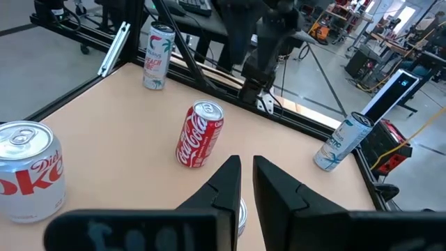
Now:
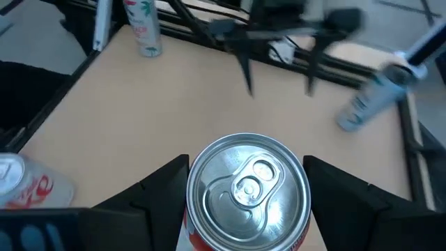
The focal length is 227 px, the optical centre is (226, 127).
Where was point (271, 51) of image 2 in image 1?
[258, 102]
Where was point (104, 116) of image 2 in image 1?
[106, 129]
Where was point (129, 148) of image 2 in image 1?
[131, 160]
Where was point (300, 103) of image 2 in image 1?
[284, 144]
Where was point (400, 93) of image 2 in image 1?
[367, 133]
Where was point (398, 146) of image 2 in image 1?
[363, 185]
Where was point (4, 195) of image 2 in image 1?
[26, 159]
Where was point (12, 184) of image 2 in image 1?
[38, 150]
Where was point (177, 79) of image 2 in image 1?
[178, 110]
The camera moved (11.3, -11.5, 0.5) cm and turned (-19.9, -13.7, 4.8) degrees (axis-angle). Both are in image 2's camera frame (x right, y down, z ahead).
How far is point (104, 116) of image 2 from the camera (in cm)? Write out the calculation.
Match in image 1: (106, 129)
Lens distortion: small
Without the rotation = (106, 129) rotated by (19.9, 13.7, -4.8) degrees = (162, 58)
Shift in x = 162 - 104 = 58 px
Pixels from centre = 162 - 226 = -64 px
Depth = (focal length × move right - pixels from centre × move ahead) / shift = (227 × 11.3 - (-64) × 0.5) / 58 = (2565.1 - (-32)) / 58 = 2597.1 / 58 = 44.8 cm
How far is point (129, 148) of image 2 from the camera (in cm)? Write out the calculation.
Match in image 1: (131, 160)
Lens distortion: small
Without the rotation = (131, 160) rotated by (19.9, 13.7, -4.8) degrees = (190, 86)
Shift in y = 86 - 148 = -62 px
Pixels from centre = 86 - 127 = -41 px
Depth = (focal length × move down - pixels from centre × move ahead) / shift = (227 × (-11.5) - (-41) × 0.5) / (-62) = (-2610.5 - (-20.5)) / (-62) = -2590 / (-62) = 41.8 cm
